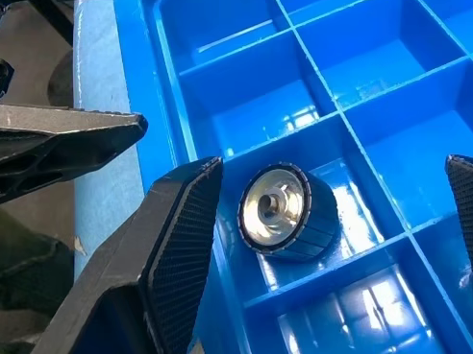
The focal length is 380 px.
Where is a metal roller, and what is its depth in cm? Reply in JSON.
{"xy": [288, 219], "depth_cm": 13.6}
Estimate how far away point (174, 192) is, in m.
0.08
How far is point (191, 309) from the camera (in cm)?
7.9
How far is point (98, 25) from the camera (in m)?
0.26
